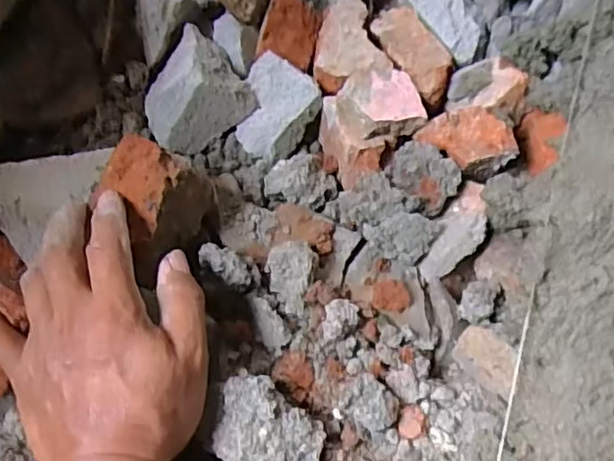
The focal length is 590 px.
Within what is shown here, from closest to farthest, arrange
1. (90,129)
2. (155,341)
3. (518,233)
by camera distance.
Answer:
(155,341), (518,233), (90,129)

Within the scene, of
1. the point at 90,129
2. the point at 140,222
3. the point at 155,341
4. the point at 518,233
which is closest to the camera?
the point at 155,341

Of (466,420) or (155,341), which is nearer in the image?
(155,341)

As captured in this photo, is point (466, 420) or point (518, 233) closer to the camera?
point (466, 420)

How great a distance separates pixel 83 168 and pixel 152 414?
167mm

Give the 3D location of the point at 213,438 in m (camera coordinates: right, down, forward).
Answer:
(-0.050, 0.110, 0.315)

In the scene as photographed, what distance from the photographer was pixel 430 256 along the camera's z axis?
363mm

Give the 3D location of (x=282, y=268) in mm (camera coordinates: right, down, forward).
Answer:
(-15, 23, 354)

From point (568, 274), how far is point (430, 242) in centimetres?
8.0

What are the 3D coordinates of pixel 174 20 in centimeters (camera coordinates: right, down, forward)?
(-9.2, -14.6, 41.2)

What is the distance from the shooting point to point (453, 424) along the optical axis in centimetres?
33.2

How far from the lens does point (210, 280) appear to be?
0.36m

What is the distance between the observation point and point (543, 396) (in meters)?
0.30

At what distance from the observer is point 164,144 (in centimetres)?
40.9

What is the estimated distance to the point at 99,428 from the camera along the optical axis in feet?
0.90

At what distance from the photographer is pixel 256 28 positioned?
0.43 meters

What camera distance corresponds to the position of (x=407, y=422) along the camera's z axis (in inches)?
13.17

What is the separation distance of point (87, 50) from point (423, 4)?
0.24 m

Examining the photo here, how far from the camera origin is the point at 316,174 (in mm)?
397

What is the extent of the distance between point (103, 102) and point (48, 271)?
16.9 cm

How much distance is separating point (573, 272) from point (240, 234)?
19.8 cm

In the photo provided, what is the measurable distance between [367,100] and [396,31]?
0.258 ft

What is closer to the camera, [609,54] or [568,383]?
[568,383]
